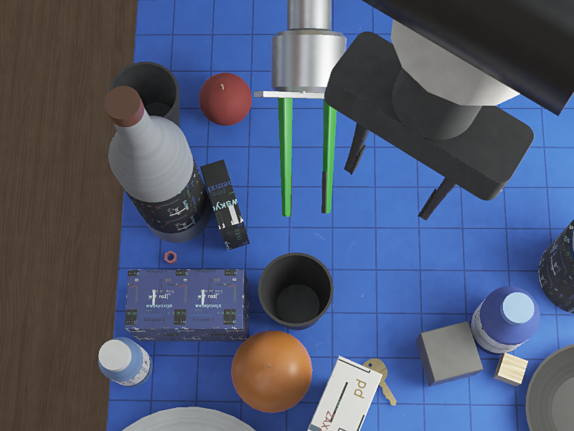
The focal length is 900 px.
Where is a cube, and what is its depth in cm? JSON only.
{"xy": [510, 369], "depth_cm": 93.4}
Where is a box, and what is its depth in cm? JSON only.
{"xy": [224, 205], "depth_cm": 93.1}
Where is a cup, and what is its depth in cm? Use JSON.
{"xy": [295, 290], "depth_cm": 98.9}
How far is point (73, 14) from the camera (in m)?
1.895
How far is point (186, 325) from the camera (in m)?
0.904
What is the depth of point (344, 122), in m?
1.049
